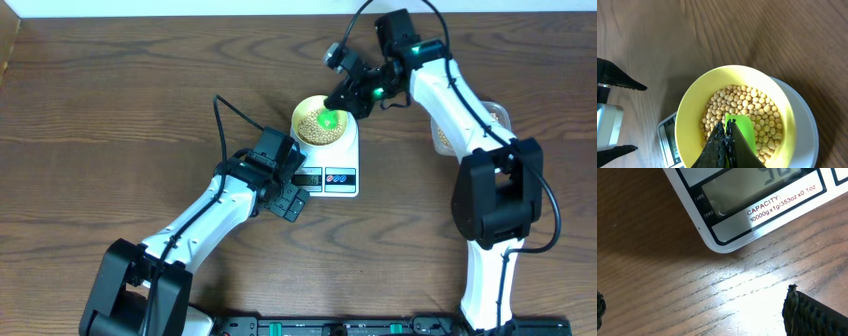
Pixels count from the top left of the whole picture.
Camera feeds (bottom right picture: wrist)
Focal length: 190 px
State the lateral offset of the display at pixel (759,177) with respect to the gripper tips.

The lateral move that lines the hand up with the display at pixel (759,177) is 0.036m right.

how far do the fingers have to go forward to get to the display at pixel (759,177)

To be level with the display at pixel (759,177), the gripper must still advance 0.035m.

